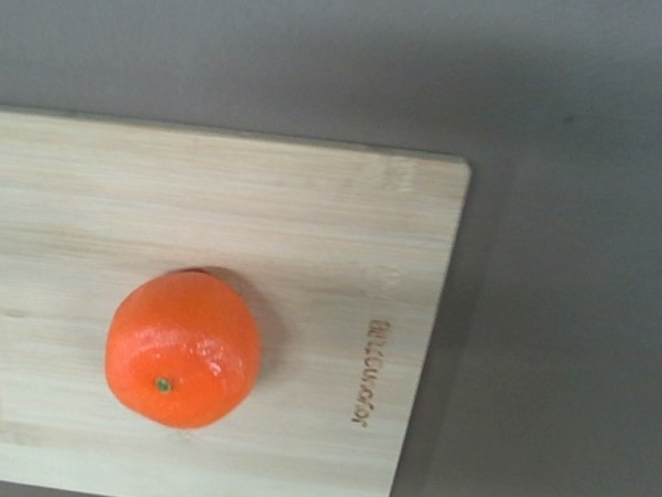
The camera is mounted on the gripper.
**Question:** is the orange @ <183, 337> thinner than 4.2 in across
True or false?
**Answer:** True.

**Question:** Report the depth value at the orange @ <183, 337>. Answer in inches.
**Answer:** ~10.2 in.

